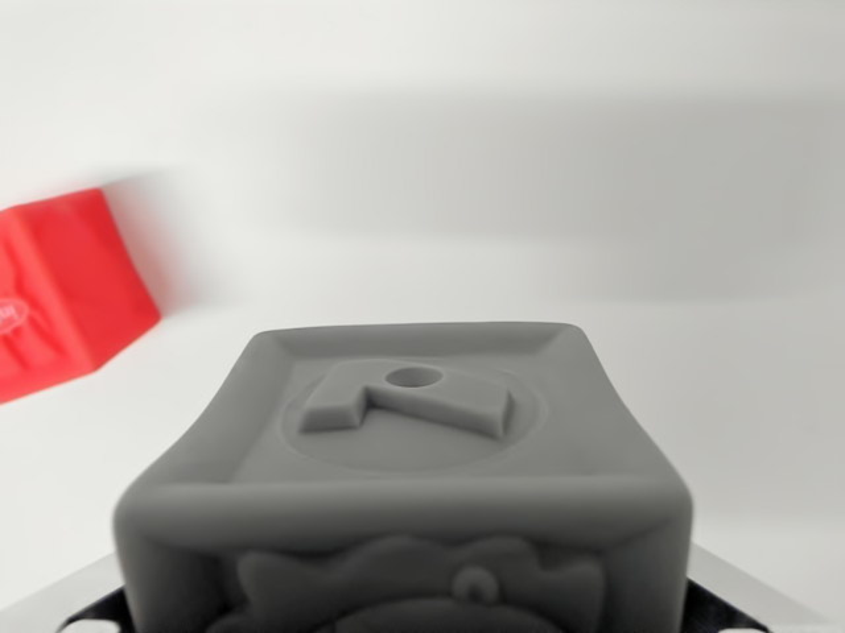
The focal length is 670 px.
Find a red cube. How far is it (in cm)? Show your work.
Position in the image: (64, 293)
Edges: (27, 204), (86, 374)
Size in pixels = √((86 − 27)² + (374 − 204)²) = 180 px
True size ≈ 5.4 cm
Distance = focal length × true size ÷ size in pixels = 670 × 5.4 ÷ 180 = 20.1 cm
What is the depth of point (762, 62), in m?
0.231
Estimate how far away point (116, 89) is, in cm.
23.5
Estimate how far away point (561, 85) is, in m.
0.233
